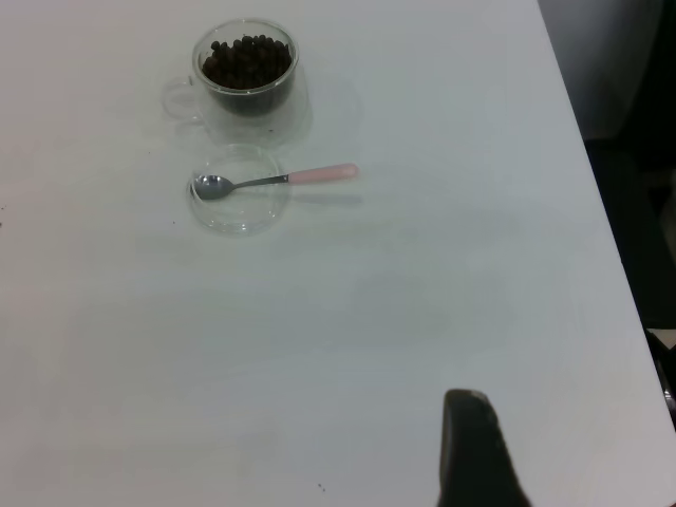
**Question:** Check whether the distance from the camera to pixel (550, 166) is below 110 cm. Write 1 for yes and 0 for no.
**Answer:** 1

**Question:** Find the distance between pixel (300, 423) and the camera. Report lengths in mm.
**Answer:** around 461 mm

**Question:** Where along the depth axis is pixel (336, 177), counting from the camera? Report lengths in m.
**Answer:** around 0.563 m

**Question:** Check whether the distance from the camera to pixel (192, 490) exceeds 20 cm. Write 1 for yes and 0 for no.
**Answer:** 1

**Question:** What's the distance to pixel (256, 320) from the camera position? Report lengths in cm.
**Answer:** around 50.1 cm

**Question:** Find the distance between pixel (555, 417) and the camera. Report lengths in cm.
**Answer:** around 46.0 cm

